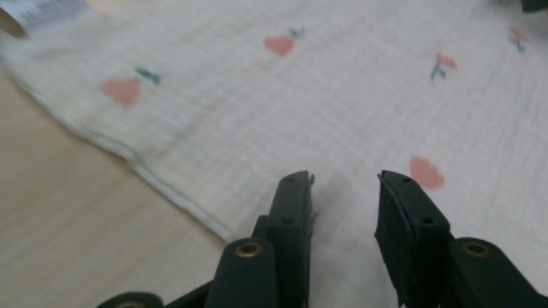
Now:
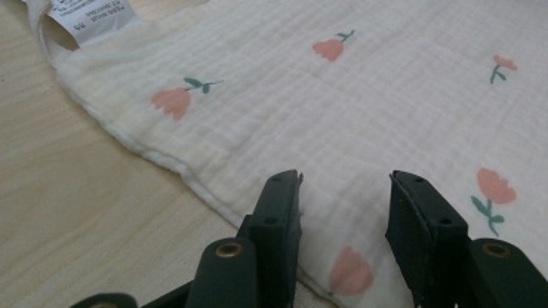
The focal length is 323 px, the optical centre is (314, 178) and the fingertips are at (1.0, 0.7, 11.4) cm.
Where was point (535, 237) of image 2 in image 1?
[458, 218]
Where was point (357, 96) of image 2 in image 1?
[303, 89]
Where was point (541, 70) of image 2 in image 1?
[478, 68]
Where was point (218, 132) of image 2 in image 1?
[166, 120]
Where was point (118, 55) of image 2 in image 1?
[69, 45]
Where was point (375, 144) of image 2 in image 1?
[316, 133]
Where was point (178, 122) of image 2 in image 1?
[127, 110]
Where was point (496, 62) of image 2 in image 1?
[438, 61]
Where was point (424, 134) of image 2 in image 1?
[363, 124]
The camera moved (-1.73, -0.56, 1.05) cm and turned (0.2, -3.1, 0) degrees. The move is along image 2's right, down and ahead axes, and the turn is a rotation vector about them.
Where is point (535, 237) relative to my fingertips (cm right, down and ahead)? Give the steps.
Same point in image 1: (458, 218)
Lens distortion: small
Corrected for the turn = (458, 218) rotated by (-0.2, 3.1, 0) degrees = (480, 220)
Parallax in x = 480 − 535 = -55 px
Pixels from centre = 480 − 314 = 166 px
Depth = (focal length × move right − pixels from centre × move ahead) / parallax = (323 × (-1.73) − 166 × 1.05) / (-55) = (-558.79 − 174.3) / (-55) = -733.09 / (-55) = 13.3 cm
Right of the camera = (x − centre x) × depth / focal length = (535 − 314) × 13.3 / 323 = 9.1 cm
Down from the camera = (y − centre y) × depth / focal length = (237 − 178) × 13.3 / 323 = 2.4 cm
Offset = (right, down, depth) − fingertips = (9.1, 2.4, 13.3) − (1.0, 0.7, 11.4) = (8.1, 1.7, 1.9) cm
Between the fingers? no
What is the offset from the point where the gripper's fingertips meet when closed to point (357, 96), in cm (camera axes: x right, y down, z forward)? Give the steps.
Same point in image 1: (303, 89)
Lens distortion: small
Corrected for the turn = (303, 89) rotated by (-0.2, 3.1, 0) degrees = (320, 90)
Parallax in x = 320 − 357 = -37 px
Pixels from centre = 320 − 314 = 6 px
Depth = (focal length × move right − pixels from centre × move ahead) / parallax = (323 × (-1.73) − 6 × 1.05) / (-37) = (-558.79 − 6.3) / (-37) = -565.09 / (-37) = 15.3 cm
Right of the camera = (x − centre x) × depth / focal length = (357 − 314) × 15.3 / 323 = 2.0 cm
Down from the camera = (y − centre y) × depth / focal length = (96 − 178) × 15.3 / 323 = -3.9 cm
Offset = (right, down, depth) − fingertips = (2.0, -3.9, 15.3) − (1.0, 0.7, 11.4) = (1.0, -4.6, 3.9) cm
Between the fingers? no
